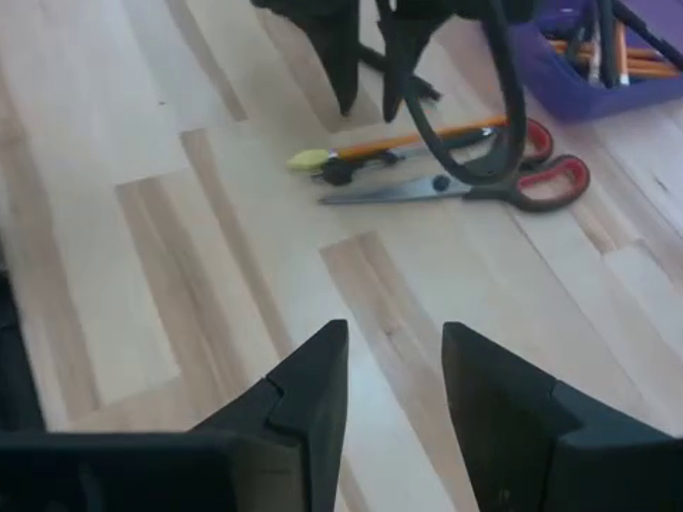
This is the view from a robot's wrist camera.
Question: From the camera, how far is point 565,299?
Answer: Depth: 10.9 inches.

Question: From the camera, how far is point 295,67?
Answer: Depth: 12.8 inches.

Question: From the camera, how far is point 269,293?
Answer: Depth: 9.4 inches.

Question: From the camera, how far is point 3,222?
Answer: Depth: 9.0 inches.

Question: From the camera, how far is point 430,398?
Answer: Depth: 9.0 inches.

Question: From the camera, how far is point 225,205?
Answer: Depth: 10.2 inches.

